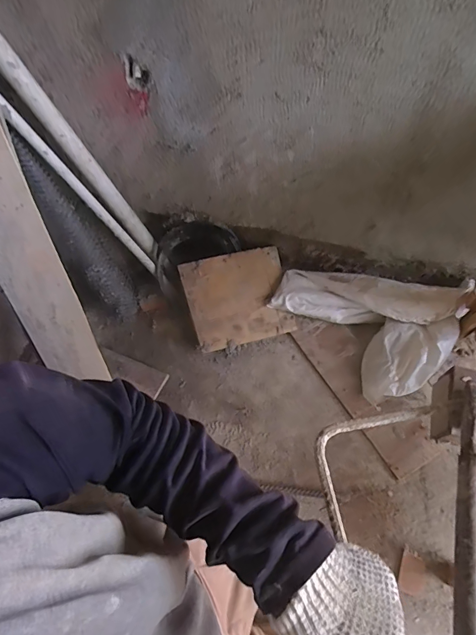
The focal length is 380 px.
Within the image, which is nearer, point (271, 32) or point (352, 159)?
point (271, 32)

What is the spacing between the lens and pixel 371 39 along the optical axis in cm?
85.6

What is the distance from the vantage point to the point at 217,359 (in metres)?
1.431

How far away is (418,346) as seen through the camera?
1.327 meters

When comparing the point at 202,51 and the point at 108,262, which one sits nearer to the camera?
the point at 202,51

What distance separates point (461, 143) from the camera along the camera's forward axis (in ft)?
3.241

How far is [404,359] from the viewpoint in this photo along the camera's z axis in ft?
4.380

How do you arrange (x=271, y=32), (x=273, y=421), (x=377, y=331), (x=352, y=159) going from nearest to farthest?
(x=271, y=32), (x=352, y=159), (x=273, y=421), (x=377, y=331)

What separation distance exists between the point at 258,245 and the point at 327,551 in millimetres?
1297

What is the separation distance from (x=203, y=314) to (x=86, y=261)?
44.6cm

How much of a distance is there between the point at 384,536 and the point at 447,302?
2.639ft

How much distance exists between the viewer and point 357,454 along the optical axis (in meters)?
1.225

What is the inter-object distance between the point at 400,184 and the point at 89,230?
3.196 ft

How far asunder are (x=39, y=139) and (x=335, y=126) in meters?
0.765

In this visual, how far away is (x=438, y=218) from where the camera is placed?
3.927ft

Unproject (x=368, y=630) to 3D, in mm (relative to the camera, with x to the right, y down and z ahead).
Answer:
(92, 220, 237)

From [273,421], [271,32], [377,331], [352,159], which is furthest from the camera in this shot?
[377,331]

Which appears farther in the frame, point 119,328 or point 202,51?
point 119,328

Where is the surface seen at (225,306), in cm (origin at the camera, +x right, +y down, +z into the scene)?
(-3.9, -3.0, 144.1)

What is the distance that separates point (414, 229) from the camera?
4.135 ft

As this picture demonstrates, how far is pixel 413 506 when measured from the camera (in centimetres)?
113.1

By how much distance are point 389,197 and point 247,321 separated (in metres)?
0.621

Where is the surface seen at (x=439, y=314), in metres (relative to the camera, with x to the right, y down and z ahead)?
(0.700, -0.004, 1.289)
